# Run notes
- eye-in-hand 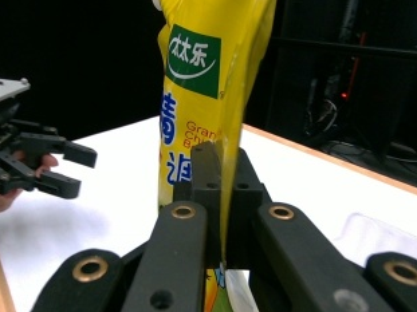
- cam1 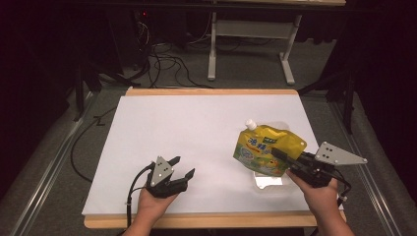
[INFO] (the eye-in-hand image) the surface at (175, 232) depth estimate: 64 mm
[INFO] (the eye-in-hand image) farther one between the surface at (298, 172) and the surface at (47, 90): the surface at (47, 90)
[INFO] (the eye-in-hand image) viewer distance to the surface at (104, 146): 589 mm
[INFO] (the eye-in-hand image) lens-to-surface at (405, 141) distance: 1752 mm
